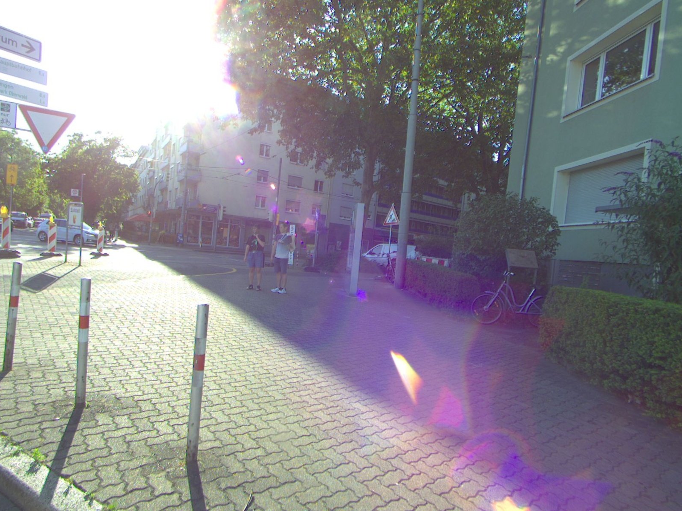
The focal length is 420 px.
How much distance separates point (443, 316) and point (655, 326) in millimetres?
5480

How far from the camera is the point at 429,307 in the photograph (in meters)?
10.7

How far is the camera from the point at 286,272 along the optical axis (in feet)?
34.4

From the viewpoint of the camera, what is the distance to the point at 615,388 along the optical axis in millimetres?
4672

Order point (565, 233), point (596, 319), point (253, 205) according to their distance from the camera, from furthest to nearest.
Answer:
point (253, 205) → point (565, 233) → point (596, 319)

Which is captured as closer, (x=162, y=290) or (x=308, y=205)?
(x=162, y=290)

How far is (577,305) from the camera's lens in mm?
5342

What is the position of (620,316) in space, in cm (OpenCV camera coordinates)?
(297, 63, 467)

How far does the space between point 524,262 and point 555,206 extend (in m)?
3.86

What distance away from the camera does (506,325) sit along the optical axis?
9005 millimetres

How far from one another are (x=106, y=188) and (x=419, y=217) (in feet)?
133

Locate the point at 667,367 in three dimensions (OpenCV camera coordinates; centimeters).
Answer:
(295, 98, 397)

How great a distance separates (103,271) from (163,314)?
6.15 metres

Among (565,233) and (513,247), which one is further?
(565,233)

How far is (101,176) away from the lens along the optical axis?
3977 centimetres

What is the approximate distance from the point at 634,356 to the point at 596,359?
1.91 feet

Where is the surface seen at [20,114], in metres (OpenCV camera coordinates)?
(-5.27, -2.23, 6.67)

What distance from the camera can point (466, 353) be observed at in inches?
245

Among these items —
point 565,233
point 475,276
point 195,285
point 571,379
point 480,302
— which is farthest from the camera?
point 565,233

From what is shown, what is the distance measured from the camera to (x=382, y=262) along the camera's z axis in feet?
84.2

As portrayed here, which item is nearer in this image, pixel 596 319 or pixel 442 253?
pixel 596 319

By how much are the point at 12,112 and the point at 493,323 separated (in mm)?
9469

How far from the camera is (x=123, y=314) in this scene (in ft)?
21.2
